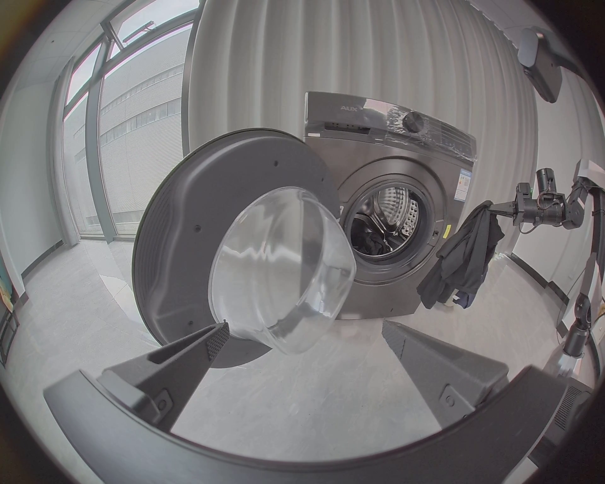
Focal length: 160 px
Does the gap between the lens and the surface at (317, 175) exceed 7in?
yes
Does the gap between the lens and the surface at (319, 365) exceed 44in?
no
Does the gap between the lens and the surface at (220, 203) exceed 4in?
yes
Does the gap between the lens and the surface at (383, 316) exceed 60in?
no
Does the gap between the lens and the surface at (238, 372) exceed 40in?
no
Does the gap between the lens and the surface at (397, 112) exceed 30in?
no
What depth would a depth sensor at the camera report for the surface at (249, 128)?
It's roughly 6.9in from the lens.
